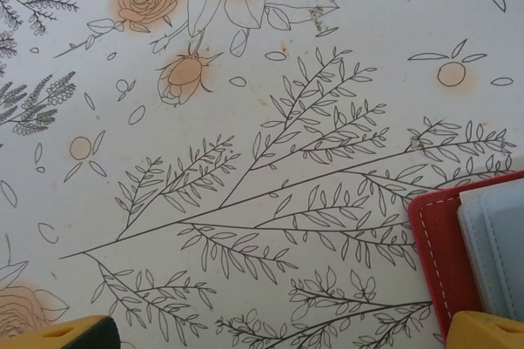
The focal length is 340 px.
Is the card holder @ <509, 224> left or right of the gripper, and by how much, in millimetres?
61 millimetres to the right

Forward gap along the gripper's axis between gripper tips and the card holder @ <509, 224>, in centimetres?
Approximately 1.2 centimetres

